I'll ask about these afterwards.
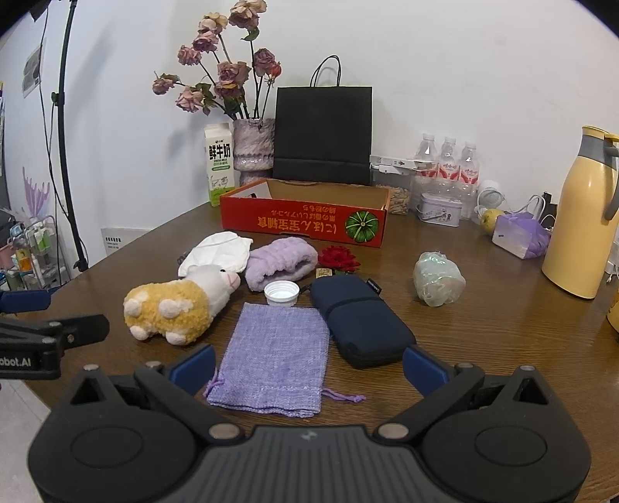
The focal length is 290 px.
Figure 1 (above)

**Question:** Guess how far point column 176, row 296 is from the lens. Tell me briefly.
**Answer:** 0.244 m.

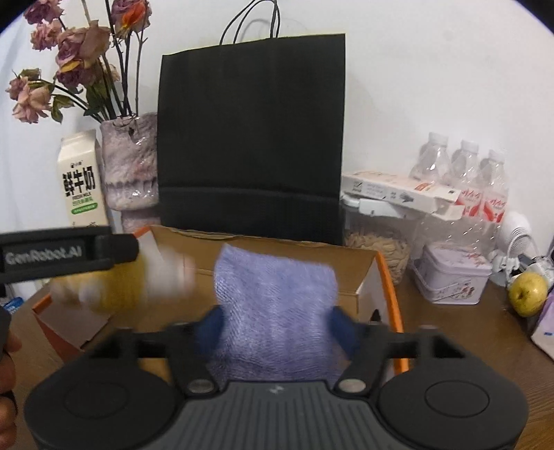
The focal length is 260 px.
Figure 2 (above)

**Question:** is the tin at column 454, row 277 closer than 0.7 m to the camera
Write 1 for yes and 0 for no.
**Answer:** 1

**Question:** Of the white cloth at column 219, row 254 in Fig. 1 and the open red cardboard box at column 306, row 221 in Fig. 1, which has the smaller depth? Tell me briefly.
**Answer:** The white cloth, by the look of it.

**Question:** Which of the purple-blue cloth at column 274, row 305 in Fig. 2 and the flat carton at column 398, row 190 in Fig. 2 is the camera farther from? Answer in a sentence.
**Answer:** The farther one is the flat carton.

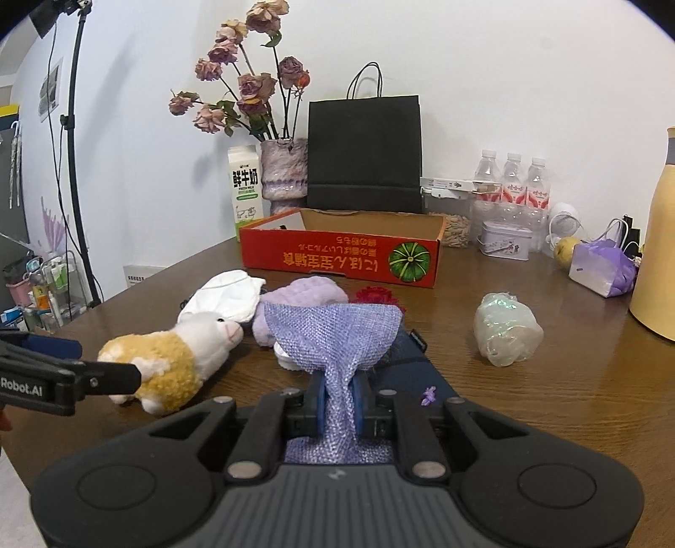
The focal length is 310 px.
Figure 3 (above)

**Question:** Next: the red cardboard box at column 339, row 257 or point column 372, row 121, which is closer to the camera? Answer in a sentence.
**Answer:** The red cardboard box at column 339, row 257 is nearer the lens.

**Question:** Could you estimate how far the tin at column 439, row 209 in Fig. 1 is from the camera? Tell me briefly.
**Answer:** 0.640 m or so.

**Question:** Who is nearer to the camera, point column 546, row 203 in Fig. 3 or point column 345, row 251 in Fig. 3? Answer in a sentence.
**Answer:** Point column 345, row 251 in Fig. 3 is in front.

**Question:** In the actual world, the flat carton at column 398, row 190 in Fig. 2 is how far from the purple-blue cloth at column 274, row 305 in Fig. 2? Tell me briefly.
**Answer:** Best guess: 0.217 m.

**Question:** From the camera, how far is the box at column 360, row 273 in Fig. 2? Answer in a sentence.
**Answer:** I'd say 0.307 m.

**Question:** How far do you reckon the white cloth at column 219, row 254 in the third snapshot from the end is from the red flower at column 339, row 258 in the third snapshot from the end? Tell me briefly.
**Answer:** approx 0.164 m

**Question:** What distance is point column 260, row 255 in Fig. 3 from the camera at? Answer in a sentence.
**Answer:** That's 0.505 m.

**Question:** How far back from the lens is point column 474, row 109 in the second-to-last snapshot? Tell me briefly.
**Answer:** 0.285 m, roughly.

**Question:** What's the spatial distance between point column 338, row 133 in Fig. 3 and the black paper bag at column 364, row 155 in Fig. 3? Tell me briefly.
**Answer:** About 0.079 m, straight-line.

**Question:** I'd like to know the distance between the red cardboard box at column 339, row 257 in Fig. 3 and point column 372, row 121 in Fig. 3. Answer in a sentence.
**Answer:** I'd say 0.340 m.

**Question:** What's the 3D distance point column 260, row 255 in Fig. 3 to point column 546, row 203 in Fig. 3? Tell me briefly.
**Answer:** Estimated: 0.617 m.

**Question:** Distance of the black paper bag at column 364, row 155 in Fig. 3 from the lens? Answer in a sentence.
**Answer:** It's roughly 0.609 m from the lens.

